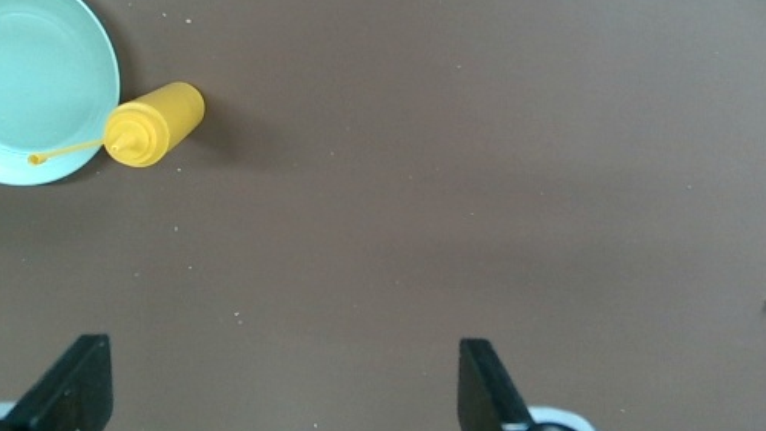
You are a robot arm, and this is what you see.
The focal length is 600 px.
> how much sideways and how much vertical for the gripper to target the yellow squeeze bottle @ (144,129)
Left by 12.0 cm / up by 3.4 cm.
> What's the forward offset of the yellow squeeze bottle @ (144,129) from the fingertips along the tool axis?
About 26.7 cm.
